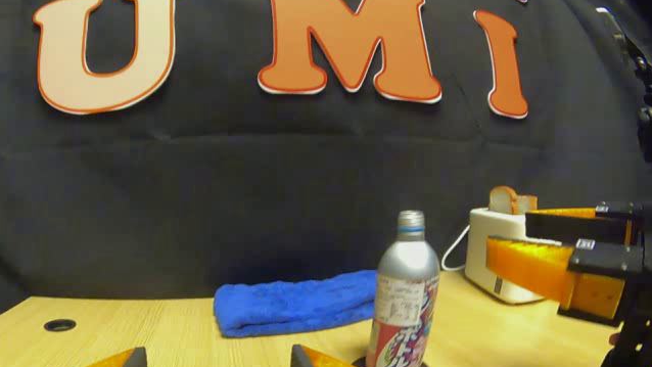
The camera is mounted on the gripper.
> depth from camera for the surface at [223, 62]
(Unit: m)
0.517 meters
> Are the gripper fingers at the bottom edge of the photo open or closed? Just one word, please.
Open
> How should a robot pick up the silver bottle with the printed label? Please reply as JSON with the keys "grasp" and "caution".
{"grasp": "close the fingers around the sides of the body", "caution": "keep it upright and squeeze gently, so it doesn't spill or dent"}
> How far away from the viewer does the surface at [300, 149] sit, in m?
0.564 meters
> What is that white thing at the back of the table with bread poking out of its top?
It is a toaster.
> depth check: the blue towel at pixel [293, 304] vs the surface at [376, 18], which is farther
the surface at [376, 18]
> Say the depth of the surface at [323, 77]. (Unit: m)
0.560 meters
